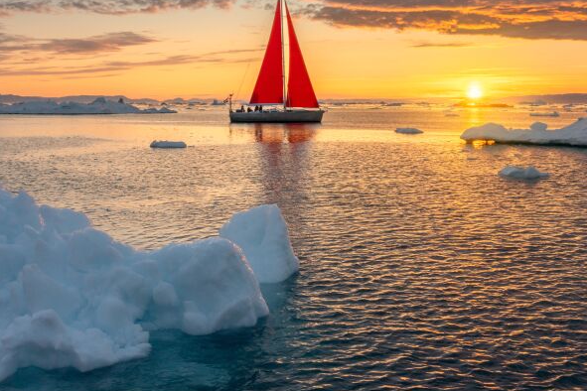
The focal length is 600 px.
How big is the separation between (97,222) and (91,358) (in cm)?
1449

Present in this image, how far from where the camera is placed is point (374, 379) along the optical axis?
11.4 meters

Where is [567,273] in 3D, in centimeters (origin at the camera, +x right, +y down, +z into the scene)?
(812, 229, 1869)

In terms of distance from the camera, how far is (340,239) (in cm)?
2300

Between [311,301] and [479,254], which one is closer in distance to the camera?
[311,301]

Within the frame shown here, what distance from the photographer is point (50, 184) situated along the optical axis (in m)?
38.0

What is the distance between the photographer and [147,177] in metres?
41.6

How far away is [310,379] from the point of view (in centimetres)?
1138

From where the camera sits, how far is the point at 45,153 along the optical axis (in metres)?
60.7

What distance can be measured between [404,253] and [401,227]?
4.36 meters

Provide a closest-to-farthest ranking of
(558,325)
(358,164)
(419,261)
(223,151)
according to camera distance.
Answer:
(558,325) < (419,261) < (358,164) < (223,151)

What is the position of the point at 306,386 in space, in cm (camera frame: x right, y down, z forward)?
(21, 342, 1111)

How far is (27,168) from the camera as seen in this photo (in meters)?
47.0

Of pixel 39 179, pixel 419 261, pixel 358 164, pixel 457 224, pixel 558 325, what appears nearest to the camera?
pixel 558 325

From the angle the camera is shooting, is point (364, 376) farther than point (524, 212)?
No

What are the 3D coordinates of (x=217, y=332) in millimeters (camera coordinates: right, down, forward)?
(-1761, 3123, 13908)

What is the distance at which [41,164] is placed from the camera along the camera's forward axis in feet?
165

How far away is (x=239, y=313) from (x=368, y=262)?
6.65 metres

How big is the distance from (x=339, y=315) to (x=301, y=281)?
3.05 metres

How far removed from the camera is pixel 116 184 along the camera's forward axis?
38066 millimetres

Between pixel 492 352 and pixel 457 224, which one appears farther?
pixel 457 224

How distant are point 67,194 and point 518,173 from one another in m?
29.0

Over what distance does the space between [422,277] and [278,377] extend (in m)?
7.80
